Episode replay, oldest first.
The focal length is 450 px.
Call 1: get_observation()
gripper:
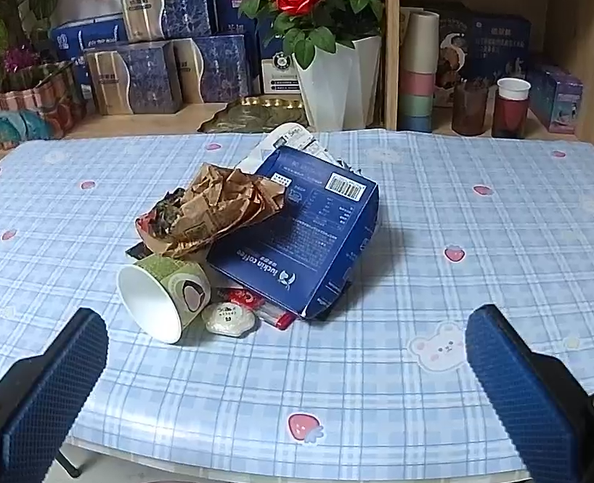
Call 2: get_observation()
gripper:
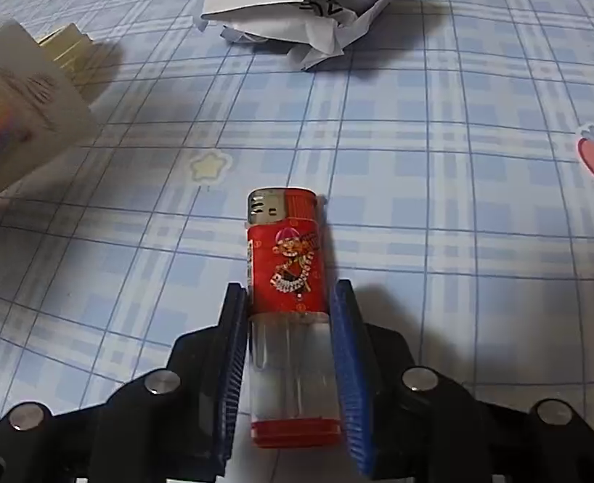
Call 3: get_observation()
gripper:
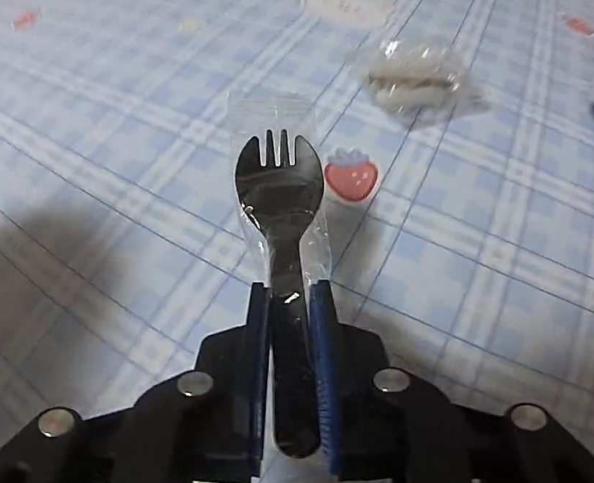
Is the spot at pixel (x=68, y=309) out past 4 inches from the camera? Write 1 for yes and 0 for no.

1

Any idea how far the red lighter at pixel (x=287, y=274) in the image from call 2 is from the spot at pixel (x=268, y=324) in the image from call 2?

0.6 inches

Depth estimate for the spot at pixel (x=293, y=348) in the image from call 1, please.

16.1 inches

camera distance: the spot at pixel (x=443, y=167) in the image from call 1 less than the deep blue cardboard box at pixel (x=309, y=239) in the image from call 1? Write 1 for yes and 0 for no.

0

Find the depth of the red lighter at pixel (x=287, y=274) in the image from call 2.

5.1 inches

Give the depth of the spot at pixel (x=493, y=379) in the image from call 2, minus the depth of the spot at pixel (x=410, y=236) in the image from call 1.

-16.3 inches

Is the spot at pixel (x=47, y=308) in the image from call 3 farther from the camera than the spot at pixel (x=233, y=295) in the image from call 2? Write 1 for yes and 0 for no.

1

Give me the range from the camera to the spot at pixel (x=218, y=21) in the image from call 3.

10.6 inches

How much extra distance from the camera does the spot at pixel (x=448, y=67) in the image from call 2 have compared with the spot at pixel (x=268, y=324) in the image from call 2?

2.4 inches

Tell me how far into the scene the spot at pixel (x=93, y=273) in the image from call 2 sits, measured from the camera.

6.2 inches

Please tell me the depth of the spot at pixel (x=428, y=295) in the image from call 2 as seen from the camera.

5.2 inches

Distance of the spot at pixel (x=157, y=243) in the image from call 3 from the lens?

7.2 inches

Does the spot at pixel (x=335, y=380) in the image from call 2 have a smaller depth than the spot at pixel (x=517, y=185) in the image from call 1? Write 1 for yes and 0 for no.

1

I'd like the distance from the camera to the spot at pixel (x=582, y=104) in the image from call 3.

8.7 inches

